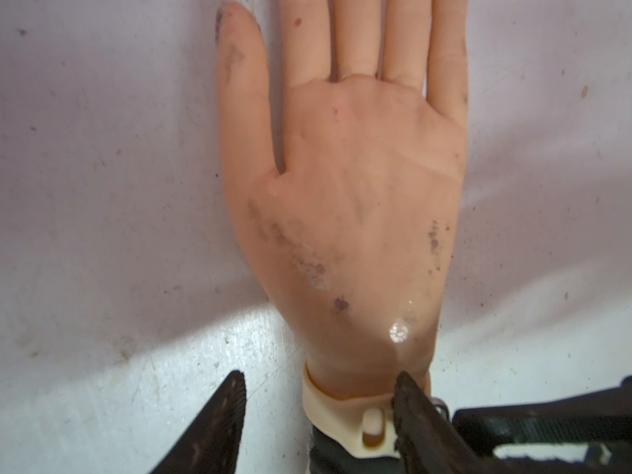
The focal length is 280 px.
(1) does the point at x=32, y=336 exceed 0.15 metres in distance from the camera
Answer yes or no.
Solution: no
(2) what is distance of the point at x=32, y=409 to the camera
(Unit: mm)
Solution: 97 millimetres
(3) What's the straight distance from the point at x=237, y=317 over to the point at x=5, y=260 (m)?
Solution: 0.076 metres
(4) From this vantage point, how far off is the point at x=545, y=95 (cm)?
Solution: 15.9 centimetres
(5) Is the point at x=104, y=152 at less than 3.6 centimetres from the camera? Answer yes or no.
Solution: no
